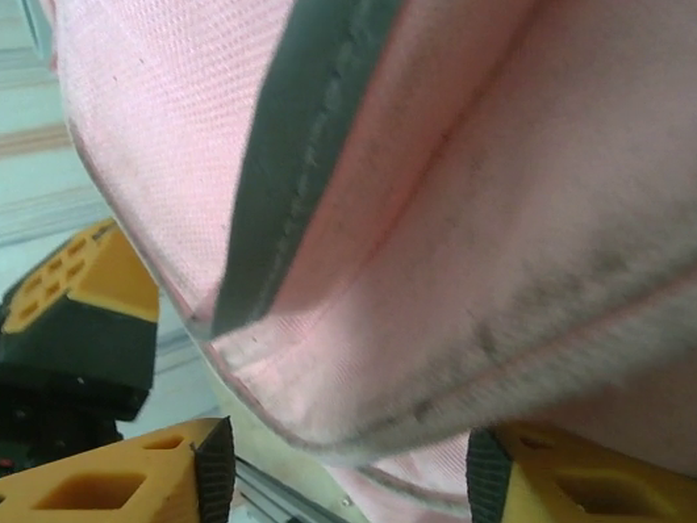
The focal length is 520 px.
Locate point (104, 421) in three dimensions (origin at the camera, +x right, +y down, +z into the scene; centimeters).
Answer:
(-10.8, 7.1, 22.8)

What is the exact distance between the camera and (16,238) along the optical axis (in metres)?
0.61

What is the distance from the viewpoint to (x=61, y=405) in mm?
212

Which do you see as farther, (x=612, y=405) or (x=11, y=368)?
(x=11, y=368)

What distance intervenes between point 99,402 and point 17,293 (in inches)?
2.27

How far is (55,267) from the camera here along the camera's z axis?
21.9 centimetres

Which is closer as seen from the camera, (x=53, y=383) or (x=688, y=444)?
(x=688, y=444)

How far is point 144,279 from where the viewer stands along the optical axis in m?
0.21

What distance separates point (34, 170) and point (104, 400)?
527 mm

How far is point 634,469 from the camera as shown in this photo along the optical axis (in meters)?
0.07

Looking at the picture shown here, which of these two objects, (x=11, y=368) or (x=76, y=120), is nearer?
(x=76, y=120)

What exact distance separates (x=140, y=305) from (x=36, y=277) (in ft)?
0.17

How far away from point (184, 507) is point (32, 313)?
16.4 centimetres

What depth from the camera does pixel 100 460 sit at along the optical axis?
2.90 inches

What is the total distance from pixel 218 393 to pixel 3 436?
0.44m

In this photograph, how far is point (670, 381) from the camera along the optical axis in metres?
0.07

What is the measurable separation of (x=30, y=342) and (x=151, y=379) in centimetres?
5.0

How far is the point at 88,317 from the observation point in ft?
0.65

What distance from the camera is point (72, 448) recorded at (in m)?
0.20

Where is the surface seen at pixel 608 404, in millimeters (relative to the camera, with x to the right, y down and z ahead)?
(37, 20, 73)

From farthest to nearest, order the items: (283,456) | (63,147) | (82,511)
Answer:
(63,147) → (283,456) → (82,511)

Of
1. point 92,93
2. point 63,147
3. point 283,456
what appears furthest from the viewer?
point 63,147

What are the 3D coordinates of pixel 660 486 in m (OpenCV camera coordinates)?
(0.040, 0.029, 0.066)
